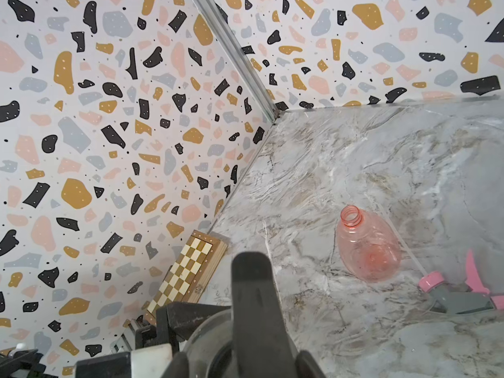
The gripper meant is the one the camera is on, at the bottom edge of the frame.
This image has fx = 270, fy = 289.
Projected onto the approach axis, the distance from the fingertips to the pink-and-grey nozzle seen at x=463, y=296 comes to 21 cm.
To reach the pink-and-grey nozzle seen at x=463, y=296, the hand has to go right.
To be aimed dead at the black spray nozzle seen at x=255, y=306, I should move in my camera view up.
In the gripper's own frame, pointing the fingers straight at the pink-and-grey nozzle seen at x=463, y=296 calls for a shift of 28 cm to the right and 16 cm down.
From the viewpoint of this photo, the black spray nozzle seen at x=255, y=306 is 9 cm away.
